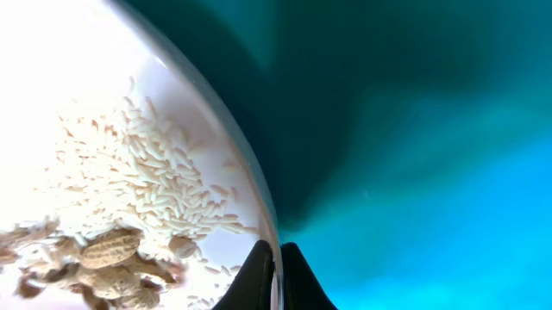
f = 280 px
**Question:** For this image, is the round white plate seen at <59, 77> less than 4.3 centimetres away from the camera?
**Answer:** no

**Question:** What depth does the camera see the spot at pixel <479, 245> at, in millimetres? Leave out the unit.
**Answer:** 92

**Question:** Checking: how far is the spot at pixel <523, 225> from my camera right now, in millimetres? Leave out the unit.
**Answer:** 85

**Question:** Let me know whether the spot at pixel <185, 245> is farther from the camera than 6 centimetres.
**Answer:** yes

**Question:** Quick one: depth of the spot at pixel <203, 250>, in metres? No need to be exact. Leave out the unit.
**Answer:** 0.10

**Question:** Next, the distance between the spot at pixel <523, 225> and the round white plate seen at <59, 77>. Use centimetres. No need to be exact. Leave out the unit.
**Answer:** 14

